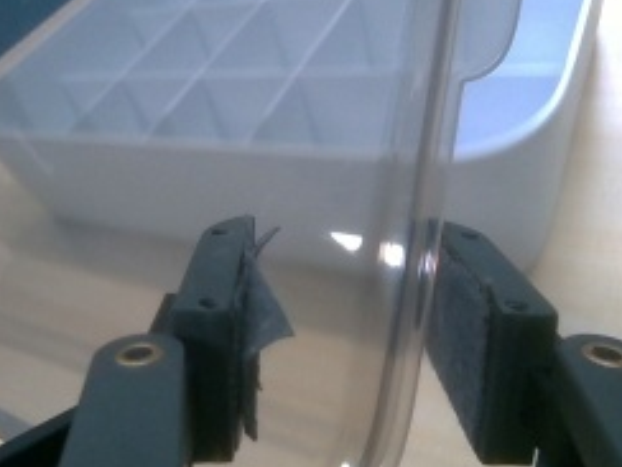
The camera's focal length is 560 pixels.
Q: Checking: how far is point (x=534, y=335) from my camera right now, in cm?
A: about 7.7 centimetres
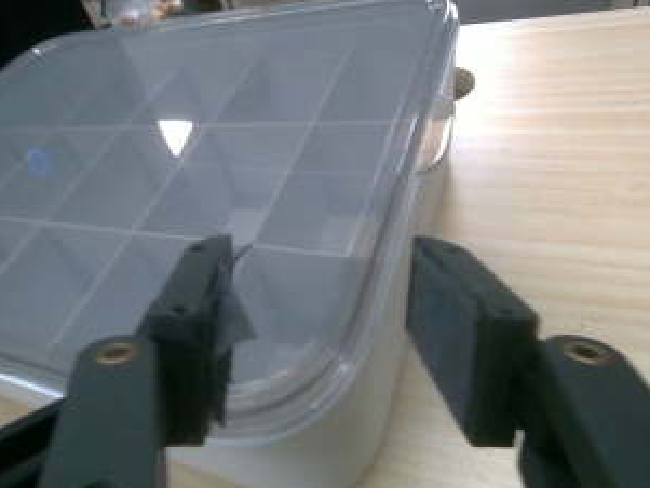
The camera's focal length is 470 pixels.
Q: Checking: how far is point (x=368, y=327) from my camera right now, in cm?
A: about 10.3 centimetres
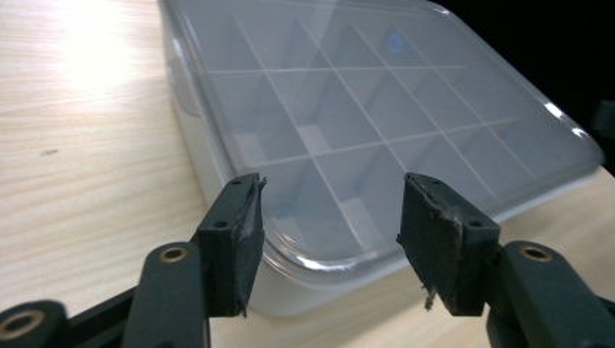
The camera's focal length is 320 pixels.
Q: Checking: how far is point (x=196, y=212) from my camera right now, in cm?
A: about 20.9 centimetres
